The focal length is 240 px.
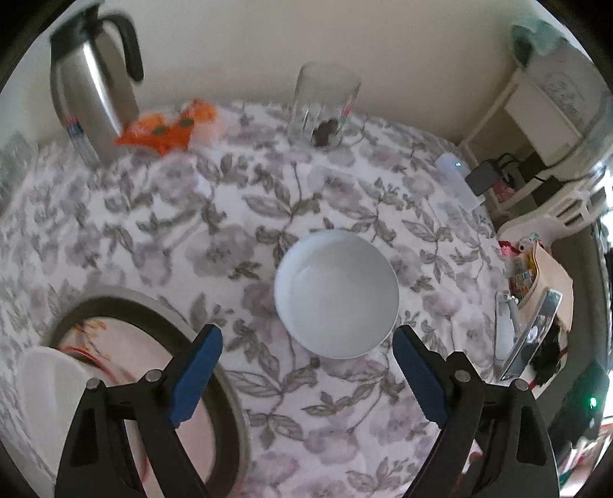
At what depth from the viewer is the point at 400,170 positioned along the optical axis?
0.340 meters

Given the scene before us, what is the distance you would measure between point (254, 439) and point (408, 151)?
484 mm

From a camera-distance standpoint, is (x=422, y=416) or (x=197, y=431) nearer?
(x=197, y=431)

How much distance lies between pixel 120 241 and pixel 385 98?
522 mm

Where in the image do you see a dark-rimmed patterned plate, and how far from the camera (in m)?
(161, 345), 0.149 m

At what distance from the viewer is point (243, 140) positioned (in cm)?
30.3

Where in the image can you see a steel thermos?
(92, 96)

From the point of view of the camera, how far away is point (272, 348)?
22.0 cm

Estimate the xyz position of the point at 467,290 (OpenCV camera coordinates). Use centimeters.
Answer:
(24.1, 4.1, 28.8)

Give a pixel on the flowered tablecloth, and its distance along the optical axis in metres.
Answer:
(192, 215), 0.250 metres

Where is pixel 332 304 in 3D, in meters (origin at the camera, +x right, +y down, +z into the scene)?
(0.028, 0.043, 0.243)

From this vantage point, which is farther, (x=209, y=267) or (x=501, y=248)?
(x=501, y=248)

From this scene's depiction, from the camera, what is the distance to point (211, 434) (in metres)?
0.134

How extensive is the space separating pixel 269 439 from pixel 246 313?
135 mm

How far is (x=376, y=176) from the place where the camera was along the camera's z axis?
32.3 cm

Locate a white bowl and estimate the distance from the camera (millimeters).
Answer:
(336, 293), 244 millimeters

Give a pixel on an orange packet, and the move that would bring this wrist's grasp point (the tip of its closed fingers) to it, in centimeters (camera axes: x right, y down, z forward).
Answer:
(169, 128), offset (-19.2, -22.5, 12.0)

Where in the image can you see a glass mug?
(326,107)

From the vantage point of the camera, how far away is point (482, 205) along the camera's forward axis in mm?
368

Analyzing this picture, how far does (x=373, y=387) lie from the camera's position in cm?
22.3

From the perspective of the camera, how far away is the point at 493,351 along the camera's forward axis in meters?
0.265

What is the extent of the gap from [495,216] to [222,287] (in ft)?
1.726

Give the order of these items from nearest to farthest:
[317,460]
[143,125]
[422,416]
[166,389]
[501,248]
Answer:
[166,389] → [317,460] → [422,416] → [143,125] → [501,248]
